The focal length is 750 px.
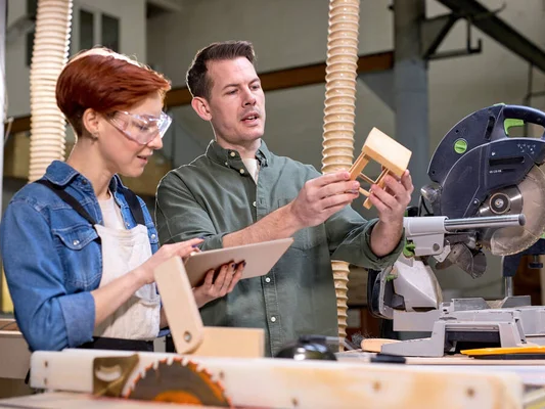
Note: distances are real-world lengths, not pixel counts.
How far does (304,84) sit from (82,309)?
715 centimetres

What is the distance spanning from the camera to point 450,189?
276 cm

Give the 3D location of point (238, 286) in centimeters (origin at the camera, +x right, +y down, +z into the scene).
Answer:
(-11, 27, 251)

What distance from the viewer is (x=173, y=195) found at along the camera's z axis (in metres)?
2.59

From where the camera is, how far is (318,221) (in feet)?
7.38

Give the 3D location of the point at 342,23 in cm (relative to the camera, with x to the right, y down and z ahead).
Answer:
(28, -74, 306)

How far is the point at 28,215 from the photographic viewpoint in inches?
69.4

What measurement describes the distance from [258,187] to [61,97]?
87 centimetres

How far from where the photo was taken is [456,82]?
30.9ft

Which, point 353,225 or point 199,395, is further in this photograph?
point 353,225

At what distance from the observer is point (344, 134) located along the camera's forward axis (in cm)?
309

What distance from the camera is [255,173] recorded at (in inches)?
106

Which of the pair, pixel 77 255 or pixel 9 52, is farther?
pixel 9 52

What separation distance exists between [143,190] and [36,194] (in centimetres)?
876

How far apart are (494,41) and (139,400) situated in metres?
8.62

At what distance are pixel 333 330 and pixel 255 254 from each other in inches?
30.3

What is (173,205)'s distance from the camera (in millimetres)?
2557

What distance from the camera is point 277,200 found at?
2.63m

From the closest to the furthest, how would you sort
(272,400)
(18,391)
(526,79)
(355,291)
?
(272,400) < (18,391) < (355,291) < (526,79)

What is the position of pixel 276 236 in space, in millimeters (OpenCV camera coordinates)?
(12, 96, 2254)

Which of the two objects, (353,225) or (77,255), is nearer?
(77,255)

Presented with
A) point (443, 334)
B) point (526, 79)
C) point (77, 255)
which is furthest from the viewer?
point (526, 79)

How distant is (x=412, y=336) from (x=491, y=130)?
2.90 m
